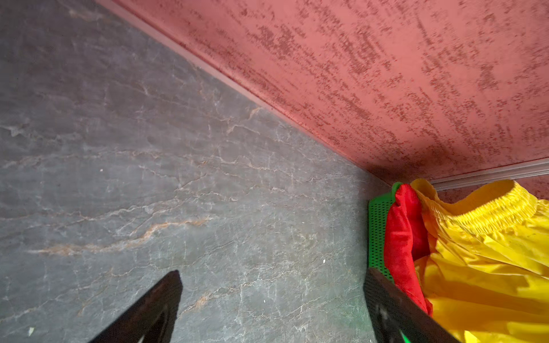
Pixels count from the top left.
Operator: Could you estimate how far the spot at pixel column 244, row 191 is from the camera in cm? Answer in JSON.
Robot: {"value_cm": 35}
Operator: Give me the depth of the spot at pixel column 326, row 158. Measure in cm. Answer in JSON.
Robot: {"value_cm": 54}
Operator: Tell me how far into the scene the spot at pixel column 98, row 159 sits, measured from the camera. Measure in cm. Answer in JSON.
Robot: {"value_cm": 23}
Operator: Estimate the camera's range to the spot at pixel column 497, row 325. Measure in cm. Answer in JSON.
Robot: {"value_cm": 35}
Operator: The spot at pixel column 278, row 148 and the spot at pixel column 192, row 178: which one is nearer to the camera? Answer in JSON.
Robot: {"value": "spot at pixel column 192, row 178"}
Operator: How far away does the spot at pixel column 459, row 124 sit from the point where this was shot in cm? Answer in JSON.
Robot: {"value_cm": 45}
